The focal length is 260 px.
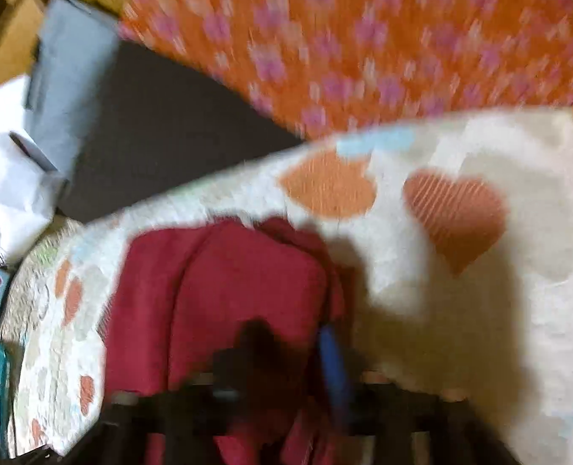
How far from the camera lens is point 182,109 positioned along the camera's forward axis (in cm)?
28.9

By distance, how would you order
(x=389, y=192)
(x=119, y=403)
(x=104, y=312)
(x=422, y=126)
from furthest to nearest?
1. (x=104, y=312)
2. (x=422, y=126)
3. (x=389, y=192)
4. (x=119, y=403)

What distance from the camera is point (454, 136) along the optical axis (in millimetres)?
208

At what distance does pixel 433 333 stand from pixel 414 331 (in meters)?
0.012

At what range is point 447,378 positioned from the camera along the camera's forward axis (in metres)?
0.114

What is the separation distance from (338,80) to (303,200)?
14.5cm

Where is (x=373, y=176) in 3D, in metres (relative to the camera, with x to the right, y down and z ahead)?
(0.077, -0.051, 0.221)

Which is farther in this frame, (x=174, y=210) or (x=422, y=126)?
(x=174, y=210)

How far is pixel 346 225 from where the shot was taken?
7.93 inches

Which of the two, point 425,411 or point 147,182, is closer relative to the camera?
point 425,411

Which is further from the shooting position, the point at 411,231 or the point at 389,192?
the point at 389,192

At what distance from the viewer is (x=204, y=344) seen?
0.457 feet

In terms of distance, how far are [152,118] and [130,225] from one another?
0.174m

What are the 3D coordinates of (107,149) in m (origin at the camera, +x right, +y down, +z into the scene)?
(-0.294, -0.149, 0.346)

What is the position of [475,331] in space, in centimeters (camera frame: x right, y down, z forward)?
(11.7, 5.6, 12.0)

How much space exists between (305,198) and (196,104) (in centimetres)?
18.9

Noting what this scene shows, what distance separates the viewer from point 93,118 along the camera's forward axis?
0.996 ft

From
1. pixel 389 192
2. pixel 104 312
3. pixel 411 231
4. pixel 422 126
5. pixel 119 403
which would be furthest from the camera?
pixel 104 312

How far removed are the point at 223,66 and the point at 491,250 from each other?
305 mm

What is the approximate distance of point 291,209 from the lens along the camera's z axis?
233mm

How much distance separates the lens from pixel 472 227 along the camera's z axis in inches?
6.12

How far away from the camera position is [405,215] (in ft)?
0.607

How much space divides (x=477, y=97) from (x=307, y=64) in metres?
0.201
